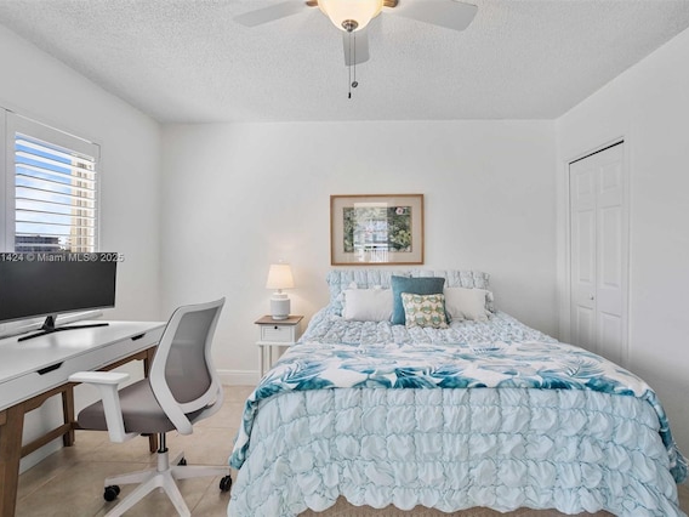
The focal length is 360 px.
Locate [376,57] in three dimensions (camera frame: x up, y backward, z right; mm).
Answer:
(1357, -2409, 221)

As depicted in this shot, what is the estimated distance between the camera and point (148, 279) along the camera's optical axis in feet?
11.6

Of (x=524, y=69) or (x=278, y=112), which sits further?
(x=278, y=112)

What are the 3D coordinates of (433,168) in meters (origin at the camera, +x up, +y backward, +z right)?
(0.91, -3.57, 0.90)

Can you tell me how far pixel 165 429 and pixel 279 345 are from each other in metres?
1.67

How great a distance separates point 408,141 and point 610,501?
3094mm

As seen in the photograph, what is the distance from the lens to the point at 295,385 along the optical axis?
1.47 m

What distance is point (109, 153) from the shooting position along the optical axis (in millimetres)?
3054

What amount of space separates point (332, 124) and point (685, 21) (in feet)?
8.64

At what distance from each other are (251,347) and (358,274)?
1340 mm

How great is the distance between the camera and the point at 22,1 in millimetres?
1977

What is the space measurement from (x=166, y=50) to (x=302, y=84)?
3.06 ft

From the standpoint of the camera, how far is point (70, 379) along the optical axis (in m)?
1.69

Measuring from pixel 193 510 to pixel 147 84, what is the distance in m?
2.94

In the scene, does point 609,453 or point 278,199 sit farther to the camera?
point 278,199

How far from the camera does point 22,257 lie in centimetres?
213

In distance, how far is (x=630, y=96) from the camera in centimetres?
250

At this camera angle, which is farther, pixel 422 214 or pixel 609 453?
pixel 422 214

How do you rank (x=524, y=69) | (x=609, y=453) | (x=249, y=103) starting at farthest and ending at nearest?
(x=249, y=103), (x=524, y=69), (x=609, y=453)

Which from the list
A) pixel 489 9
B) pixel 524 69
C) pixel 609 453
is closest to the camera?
pixel 609 453

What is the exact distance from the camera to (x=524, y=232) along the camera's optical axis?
3520 mm

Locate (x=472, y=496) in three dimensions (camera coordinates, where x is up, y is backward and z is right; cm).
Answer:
(-93, -138, 50)

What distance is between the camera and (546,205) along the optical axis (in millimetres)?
3498
